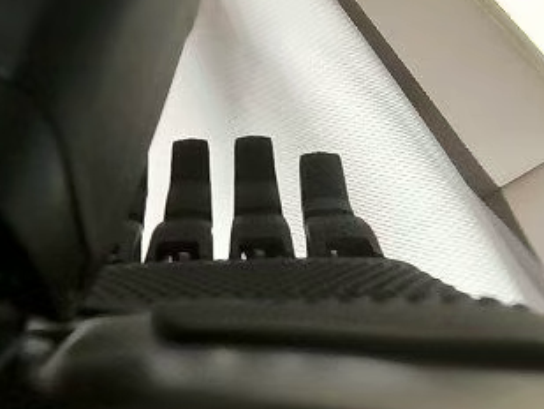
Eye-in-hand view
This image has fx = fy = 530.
<question>How much distance separates the camera from pixel <300, 37>, in centimetres?</question>
<answer>35 centimetres</answer>
<question>If I'm looking through this camera, how far away is pixel <368, 143>, in centimetres?</question>
<answer>35 centimetres</answer>
<question>How distant is pixel <409, 237> from pixel <300, 37>, in centimetres?</question>
<answer>14 centimetres</answer>
<question>Give the depth of pixel <365, 115> relative to the camera. [centimetres]</question>
<answer>35 centimetres</answer>
